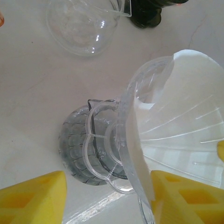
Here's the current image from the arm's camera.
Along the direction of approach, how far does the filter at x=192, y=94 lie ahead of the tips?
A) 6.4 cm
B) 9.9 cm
A) 6.4 cm
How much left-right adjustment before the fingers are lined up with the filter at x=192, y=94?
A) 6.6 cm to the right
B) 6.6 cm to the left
A) 6.6 cm to the right
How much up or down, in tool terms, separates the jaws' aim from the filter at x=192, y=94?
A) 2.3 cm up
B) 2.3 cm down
A) 2.3 cm up
